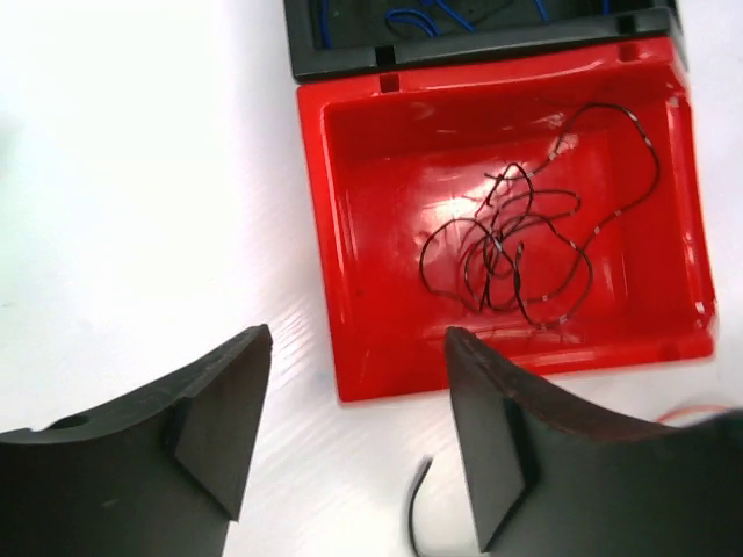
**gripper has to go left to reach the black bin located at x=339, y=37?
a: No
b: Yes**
b

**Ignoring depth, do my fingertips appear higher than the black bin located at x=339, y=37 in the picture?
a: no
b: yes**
a

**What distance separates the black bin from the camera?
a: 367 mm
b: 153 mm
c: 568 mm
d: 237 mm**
d

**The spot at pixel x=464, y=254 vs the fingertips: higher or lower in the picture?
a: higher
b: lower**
a

